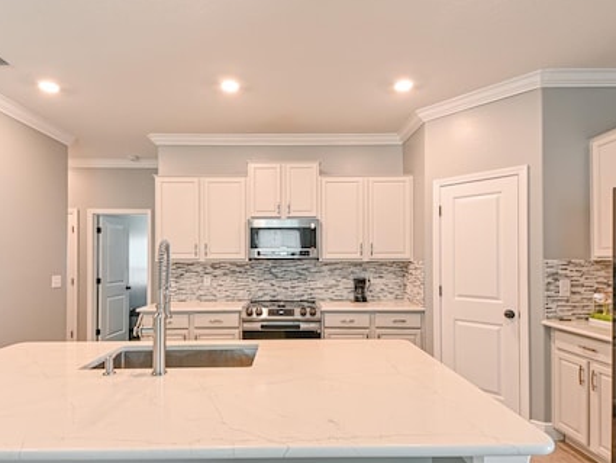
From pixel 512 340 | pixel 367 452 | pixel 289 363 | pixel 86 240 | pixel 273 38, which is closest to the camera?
pixel 367 452

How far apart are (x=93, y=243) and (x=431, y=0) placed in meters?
5.02

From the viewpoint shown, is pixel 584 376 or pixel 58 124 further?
pixel 58 124

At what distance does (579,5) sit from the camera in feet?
7.72

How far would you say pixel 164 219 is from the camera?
13.8 feet

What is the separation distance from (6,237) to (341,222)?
9.87ft

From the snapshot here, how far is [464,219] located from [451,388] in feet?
7.67

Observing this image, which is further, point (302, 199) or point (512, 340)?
point (302, 199)

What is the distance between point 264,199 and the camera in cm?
423

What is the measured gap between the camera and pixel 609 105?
3.21 metres

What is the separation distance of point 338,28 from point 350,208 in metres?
2.03

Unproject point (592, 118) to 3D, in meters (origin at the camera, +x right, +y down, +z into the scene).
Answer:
(2.05, -0.81, 3.19)

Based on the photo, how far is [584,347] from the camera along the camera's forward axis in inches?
106

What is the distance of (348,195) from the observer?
14.1 ft

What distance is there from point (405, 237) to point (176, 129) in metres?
2.54

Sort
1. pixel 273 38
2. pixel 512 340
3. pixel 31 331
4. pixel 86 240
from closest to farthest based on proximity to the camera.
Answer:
pixel 273 38 → pixel 512 340 → pixel 31 331 → pixel 86 240

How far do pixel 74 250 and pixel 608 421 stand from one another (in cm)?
582

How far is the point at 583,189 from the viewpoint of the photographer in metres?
3.15

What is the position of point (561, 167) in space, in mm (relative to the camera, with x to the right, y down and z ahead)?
(1829, -453, 3167)

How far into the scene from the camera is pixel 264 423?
111 centimetres

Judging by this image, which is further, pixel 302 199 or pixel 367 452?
pixel 302 199

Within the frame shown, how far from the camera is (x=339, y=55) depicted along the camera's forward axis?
281cm

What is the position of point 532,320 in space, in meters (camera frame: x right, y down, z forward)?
(1.62, 0.65, 3.10)
